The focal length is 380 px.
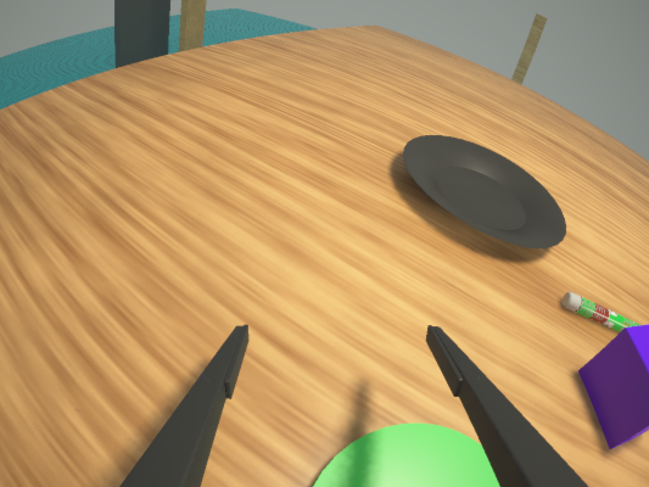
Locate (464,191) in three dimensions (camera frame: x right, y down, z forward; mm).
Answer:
(109, -40, 281)

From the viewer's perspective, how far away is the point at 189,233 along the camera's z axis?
19.4cm

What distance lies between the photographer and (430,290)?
20.1 centimetres

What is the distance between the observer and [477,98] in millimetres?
523

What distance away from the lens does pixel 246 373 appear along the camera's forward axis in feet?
0.474

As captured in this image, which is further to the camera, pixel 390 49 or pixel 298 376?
pixel 390 49

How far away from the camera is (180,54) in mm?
411

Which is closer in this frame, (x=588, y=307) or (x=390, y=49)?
(x=588, y=307)

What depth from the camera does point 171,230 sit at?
0.192 m

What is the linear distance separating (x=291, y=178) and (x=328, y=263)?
78mm

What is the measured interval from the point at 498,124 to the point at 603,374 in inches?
14.77

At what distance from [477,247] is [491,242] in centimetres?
1.6

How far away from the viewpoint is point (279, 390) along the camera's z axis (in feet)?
0.466

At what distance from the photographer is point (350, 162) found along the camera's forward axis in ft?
0.926

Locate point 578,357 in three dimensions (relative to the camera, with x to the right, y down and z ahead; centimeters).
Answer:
(15.1, 6.7, 18.5)

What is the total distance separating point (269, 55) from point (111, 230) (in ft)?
1.208
